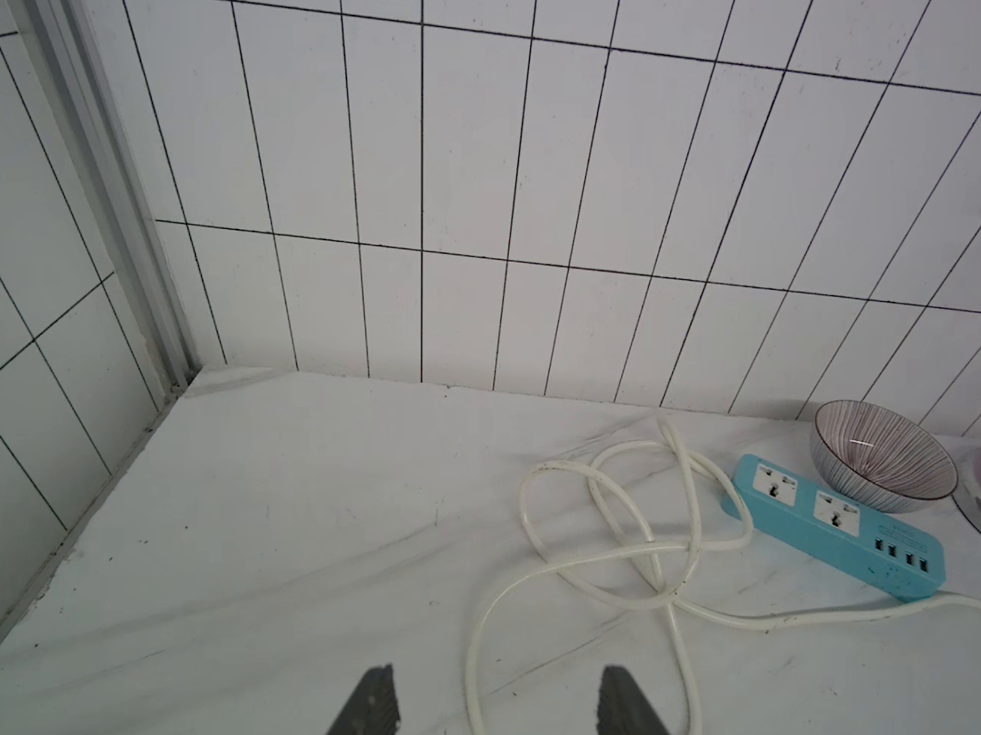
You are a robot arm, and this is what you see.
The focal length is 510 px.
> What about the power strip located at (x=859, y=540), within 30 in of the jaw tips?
yes
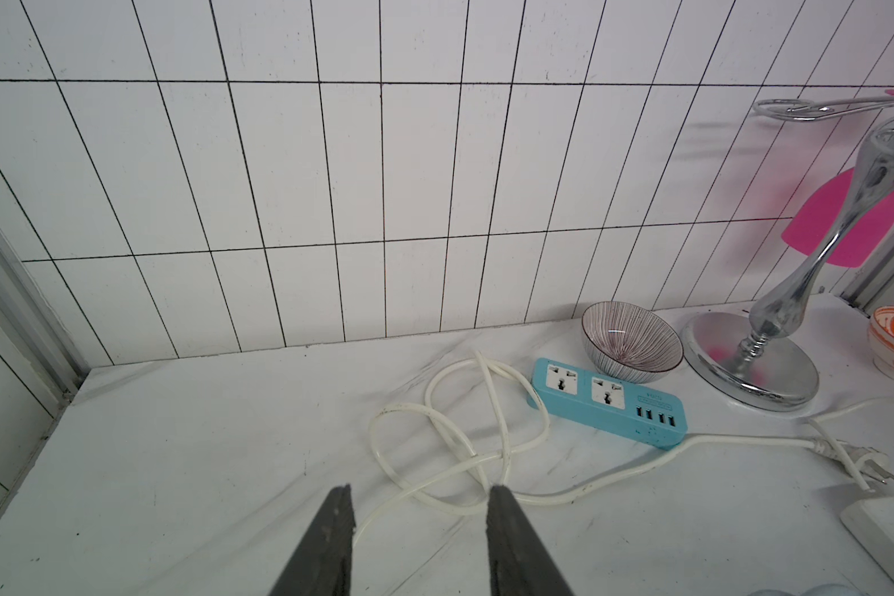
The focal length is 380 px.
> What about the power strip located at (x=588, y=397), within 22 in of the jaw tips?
yes
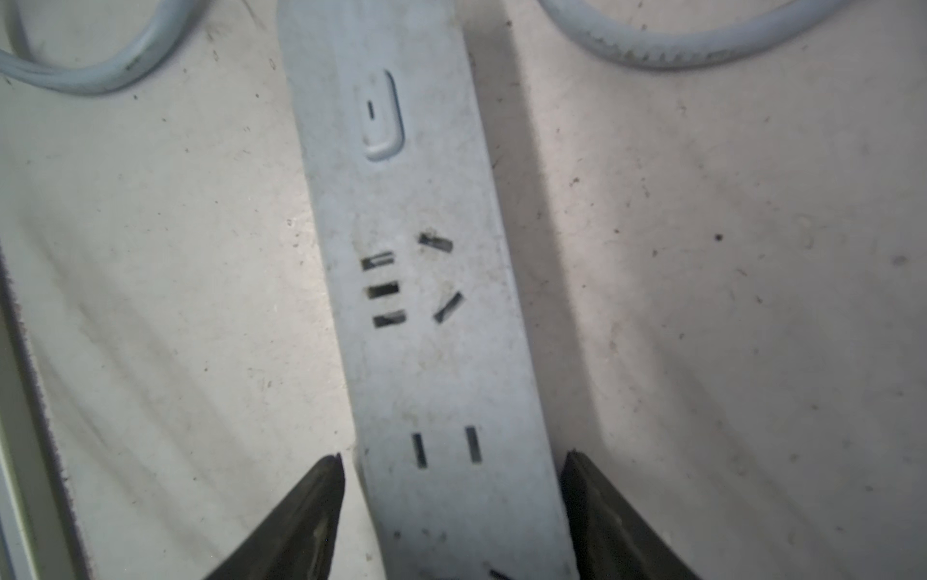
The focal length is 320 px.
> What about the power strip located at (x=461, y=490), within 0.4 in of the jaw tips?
no
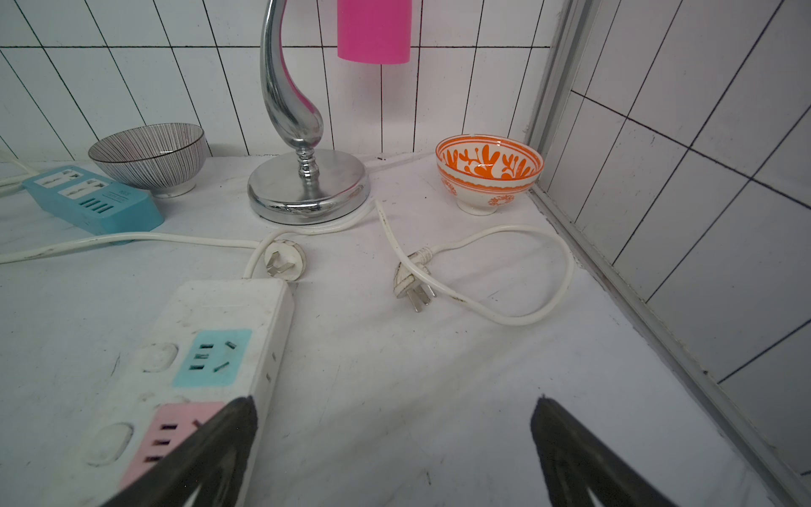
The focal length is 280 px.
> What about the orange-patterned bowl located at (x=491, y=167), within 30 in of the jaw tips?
yes
